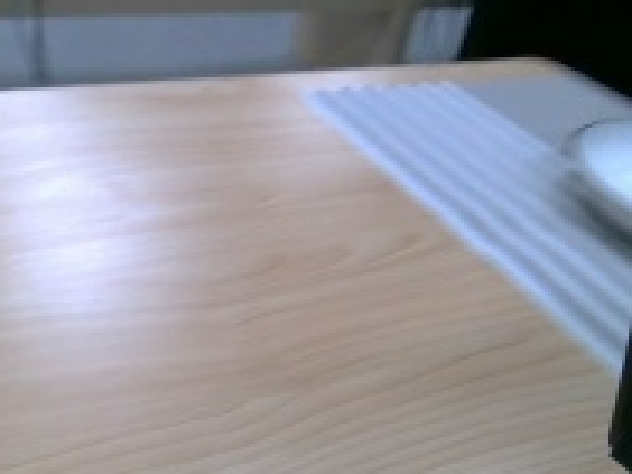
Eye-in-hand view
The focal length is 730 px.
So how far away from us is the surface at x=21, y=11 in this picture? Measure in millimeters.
1540 mm
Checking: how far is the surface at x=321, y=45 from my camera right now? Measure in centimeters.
246.6 cm
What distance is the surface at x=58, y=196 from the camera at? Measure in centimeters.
41.5 cm
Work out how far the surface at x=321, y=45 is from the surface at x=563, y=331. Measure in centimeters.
217.8 cm
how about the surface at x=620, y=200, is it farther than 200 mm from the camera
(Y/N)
Y
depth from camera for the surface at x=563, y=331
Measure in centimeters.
40.1 cm
